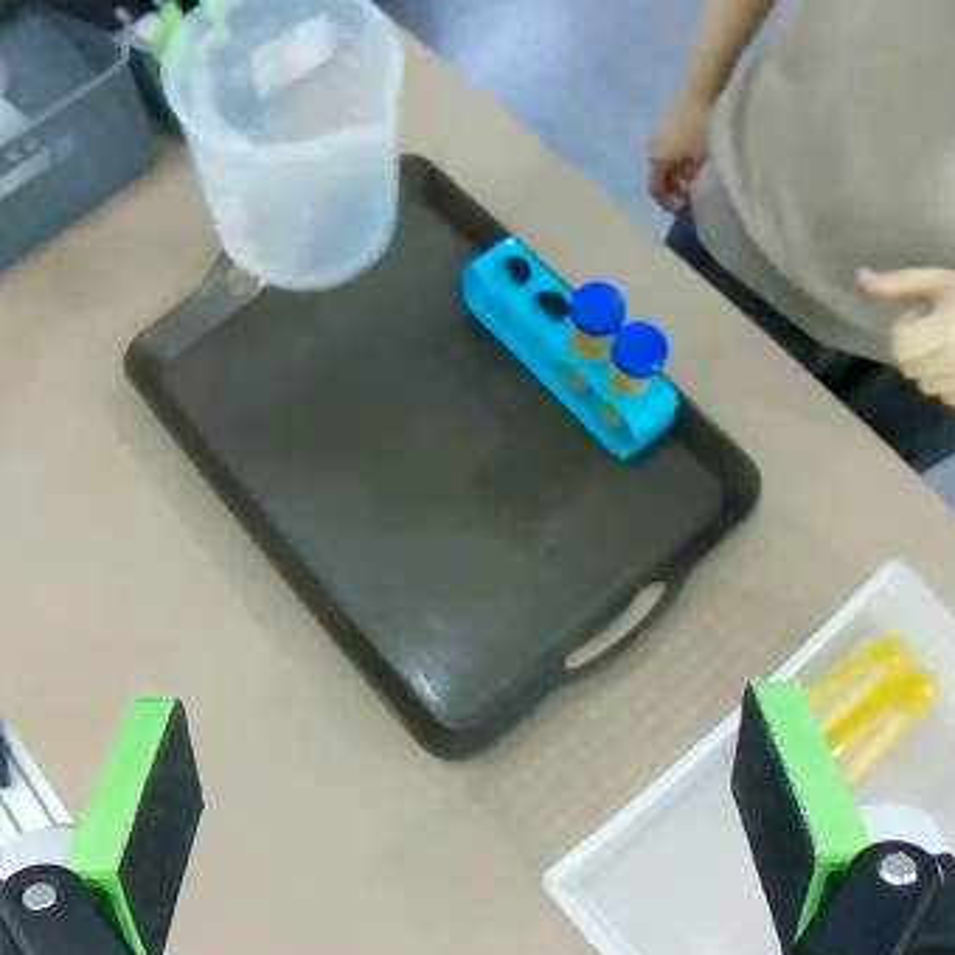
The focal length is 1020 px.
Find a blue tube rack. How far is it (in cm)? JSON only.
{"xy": [515, 293], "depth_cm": 68.6}
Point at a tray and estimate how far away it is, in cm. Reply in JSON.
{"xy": [478, 551], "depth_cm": 67.2}
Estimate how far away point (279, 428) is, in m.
0.718
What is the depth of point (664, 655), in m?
0.639
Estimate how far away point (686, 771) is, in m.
0.559
